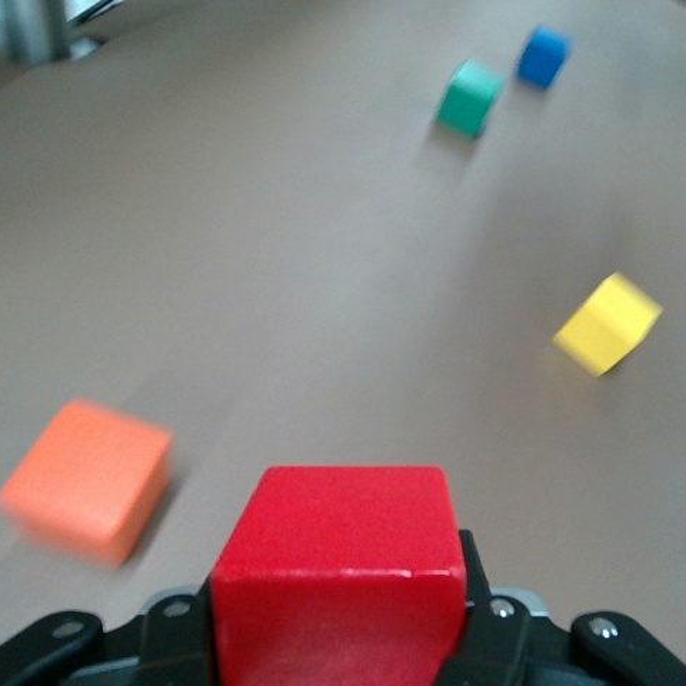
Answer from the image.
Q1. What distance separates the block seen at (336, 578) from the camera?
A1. 10.6 centimetres

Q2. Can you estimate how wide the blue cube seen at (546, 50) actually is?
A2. 5.1 centimetres

